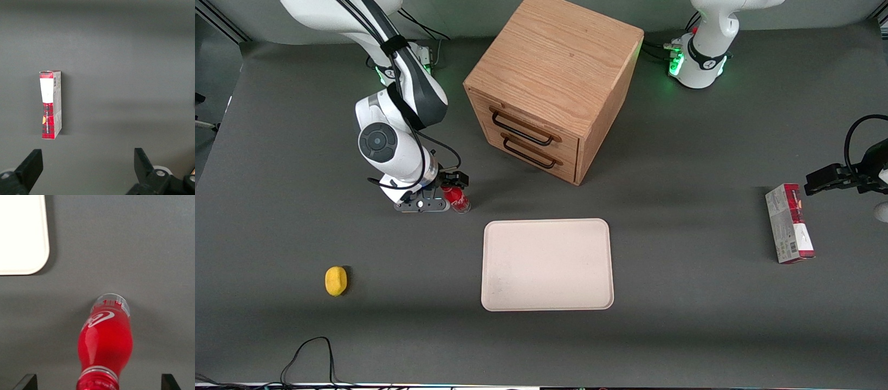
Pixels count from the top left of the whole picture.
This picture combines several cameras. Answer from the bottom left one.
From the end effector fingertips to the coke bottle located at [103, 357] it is 1.7 cm.
